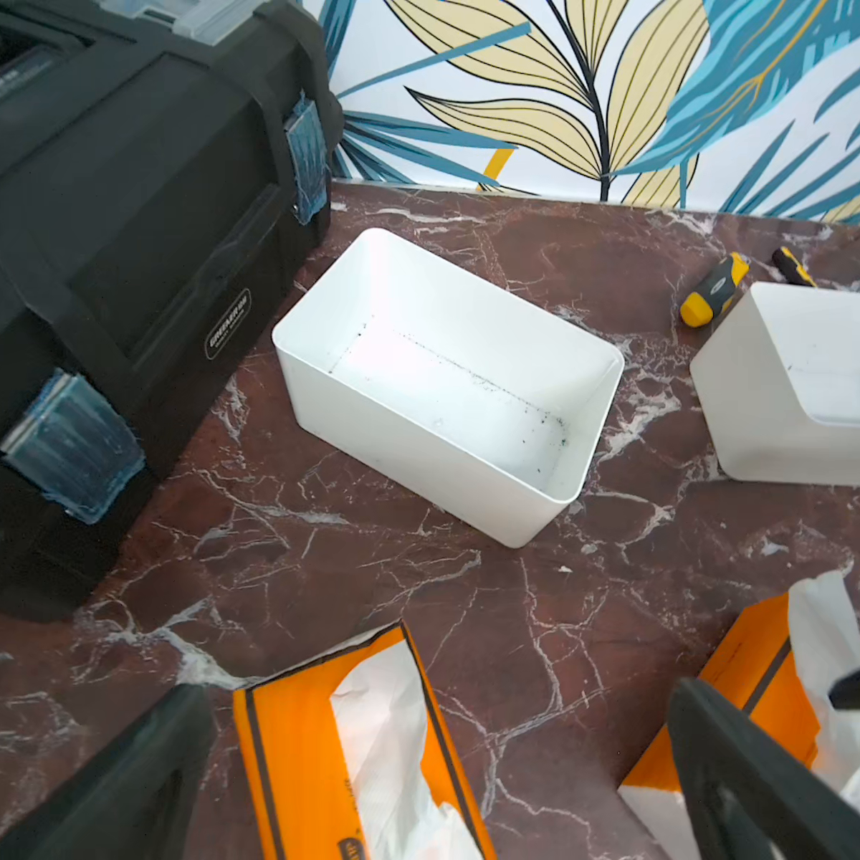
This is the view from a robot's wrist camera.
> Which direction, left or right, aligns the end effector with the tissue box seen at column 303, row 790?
left
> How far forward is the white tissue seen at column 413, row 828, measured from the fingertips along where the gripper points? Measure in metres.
0.048
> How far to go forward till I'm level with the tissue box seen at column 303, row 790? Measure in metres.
0.058
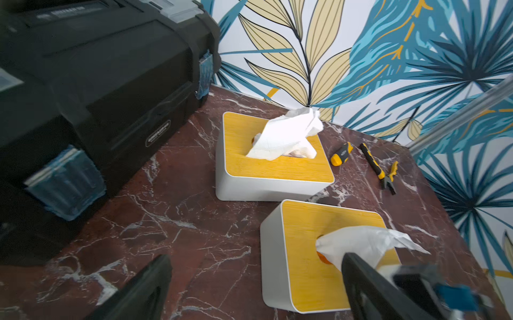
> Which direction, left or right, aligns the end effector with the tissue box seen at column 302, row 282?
right
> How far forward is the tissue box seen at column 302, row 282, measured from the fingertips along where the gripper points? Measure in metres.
0.072
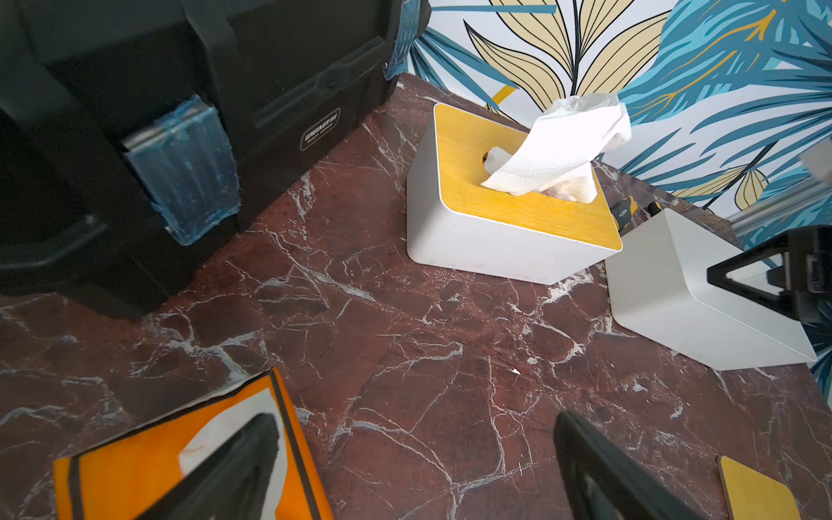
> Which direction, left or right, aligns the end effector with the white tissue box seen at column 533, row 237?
right
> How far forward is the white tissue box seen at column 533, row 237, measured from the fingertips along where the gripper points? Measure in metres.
0.189
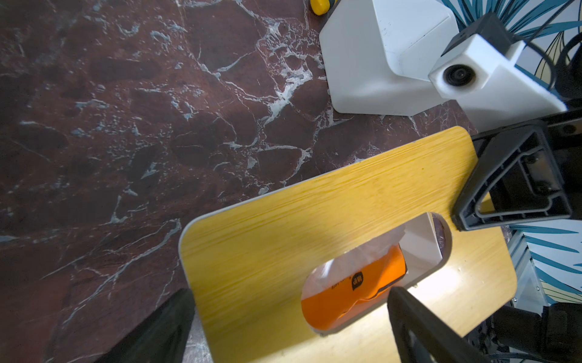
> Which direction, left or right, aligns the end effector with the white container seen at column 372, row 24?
right
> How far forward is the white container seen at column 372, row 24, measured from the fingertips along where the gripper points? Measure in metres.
0.207
